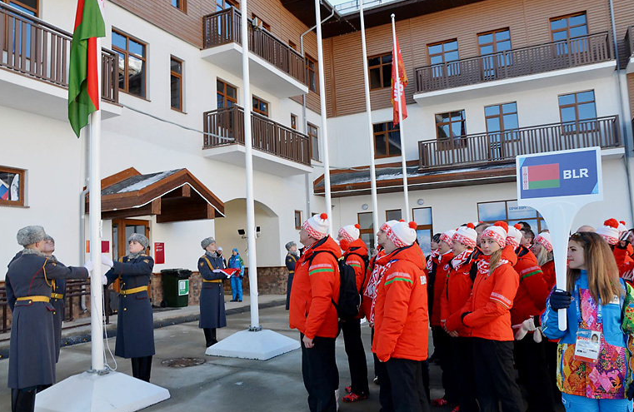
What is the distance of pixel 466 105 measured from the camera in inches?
837

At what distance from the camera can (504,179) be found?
19399 millimetres

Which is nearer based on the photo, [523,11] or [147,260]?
[147,260]

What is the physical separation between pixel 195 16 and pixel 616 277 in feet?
50.2

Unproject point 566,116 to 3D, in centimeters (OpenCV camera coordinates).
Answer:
(1026, -371, 1972)

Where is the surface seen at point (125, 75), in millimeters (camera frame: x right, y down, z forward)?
(-5179, -3535, 12931)

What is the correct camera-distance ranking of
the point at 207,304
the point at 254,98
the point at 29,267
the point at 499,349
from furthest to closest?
1. the point at 254,98
2. the point at 207,304
3. the point at 29,267
4. the point at 499,349

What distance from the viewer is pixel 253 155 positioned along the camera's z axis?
15.5 meters

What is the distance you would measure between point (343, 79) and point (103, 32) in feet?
63.2

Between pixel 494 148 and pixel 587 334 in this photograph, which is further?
pixel 494 148

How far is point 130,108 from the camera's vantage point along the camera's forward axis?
39.5 feet

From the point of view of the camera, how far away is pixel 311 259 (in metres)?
4.68

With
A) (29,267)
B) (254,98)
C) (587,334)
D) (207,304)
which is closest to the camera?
(587,334)

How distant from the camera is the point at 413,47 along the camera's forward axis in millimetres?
22502

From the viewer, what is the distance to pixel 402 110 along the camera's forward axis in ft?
48.7

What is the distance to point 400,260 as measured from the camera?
4031 mm

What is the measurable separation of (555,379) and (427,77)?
696 inches

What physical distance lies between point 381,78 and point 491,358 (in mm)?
20563

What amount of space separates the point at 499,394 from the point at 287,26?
64.2 ft

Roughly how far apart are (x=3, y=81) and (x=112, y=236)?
16.0 ft

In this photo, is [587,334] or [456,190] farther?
[456,190]

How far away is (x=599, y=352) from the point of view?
9.52 feet

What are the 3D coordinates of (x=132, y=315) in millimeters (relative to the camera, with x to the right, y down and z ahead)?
(-2291, 1362, 5921)
